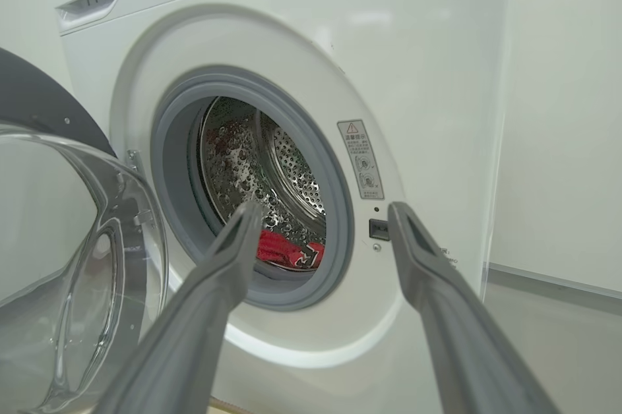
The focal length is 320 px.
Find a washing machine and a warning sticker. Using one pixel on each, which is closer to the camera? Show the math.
Washing machine: pixel (417, 76), depth ~ 23.1 cm
Warning sticker: pixel (361, 159), depth ~ 29.5 cm
Depths: 23.1 < 29.5
Closer: washing machine
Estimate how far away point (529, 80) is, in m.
0.653
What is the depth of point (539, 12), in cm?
60.3
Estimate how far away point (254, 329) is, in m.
0.484
